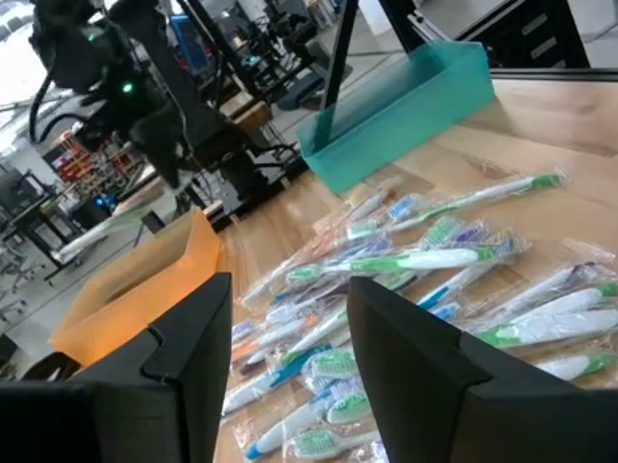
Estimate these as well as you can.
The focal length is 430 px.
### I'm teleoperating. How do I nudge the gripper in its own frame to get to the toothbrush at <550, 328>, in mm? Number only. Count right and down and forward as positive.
(+156, +82, +113)

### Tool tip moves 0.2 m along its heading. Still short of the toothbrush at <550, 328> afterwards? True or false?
False

